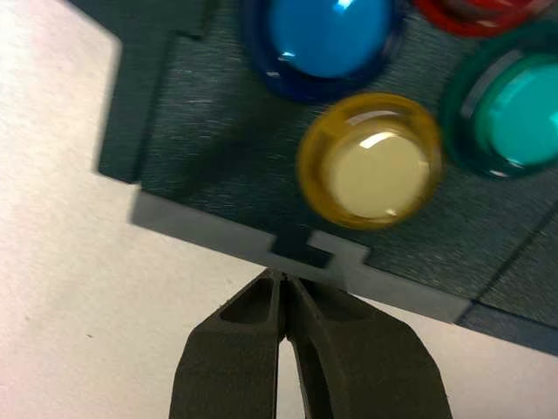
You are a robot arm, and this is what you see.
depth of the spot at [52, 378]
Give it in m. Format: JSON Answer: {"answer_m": 0.249}
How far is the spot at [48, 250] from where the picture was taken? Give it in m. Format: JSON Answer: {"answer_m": 0.201}
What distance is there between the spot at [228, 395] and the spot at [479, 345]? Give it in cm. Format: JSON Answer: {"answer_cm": 23.9}
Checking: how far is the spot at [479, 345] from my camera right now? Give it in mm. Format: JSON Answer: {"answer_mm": 253}
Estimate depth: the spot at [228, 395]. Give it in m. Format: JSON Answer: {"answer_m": 0.068}
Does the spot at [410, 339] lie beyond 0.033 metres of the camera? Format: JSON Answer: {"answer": true}
